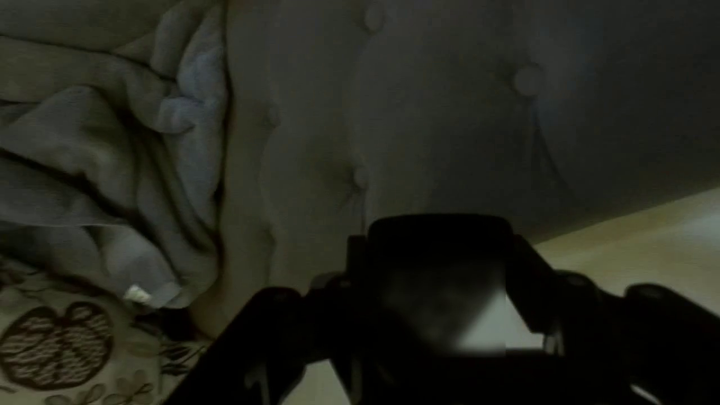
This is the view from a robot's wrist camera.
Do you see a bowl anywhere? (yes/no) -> no
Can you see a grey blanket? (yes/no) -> yes
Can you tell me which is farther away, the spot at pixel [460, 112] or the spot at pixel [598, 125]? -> the spot at pixel [460, 112]
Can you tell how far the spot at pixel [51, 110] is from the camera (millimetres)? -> 433 mm
